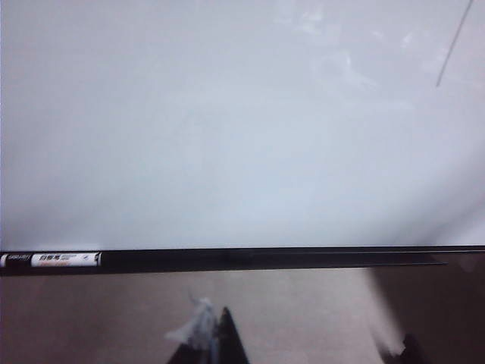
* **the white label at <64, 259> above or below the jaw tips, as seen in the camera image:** above
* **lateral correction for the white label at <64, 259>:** left
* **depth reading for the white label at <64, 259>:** 40.7 centimetres
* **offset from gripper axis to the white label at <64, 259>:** left: 21.0 centimetres, down: 19.7 centimetres
